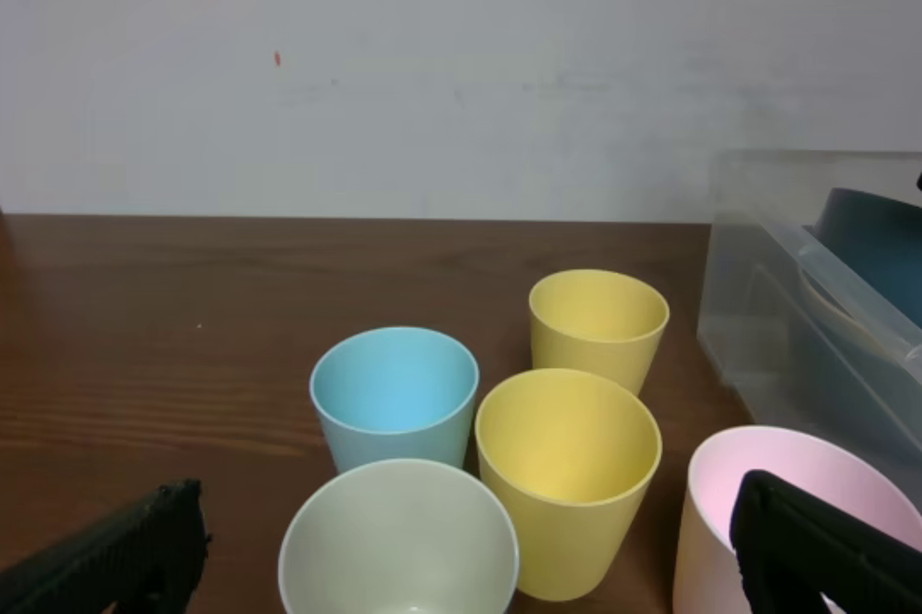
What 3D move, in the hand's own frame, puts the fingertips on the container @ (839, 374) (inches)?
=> Right 6.7 in, then down 2.4 in, then forward 5.4 in.
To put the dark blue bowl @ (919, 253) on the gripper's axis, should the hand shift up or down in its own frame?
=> Down.
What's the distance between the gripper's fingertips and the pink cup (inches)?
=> 7.5 in.
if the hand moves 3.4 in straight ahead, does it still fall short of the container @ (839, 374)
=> Yes.
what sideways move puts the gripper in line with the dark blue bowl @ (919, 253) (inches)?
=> Right 12.4 in.
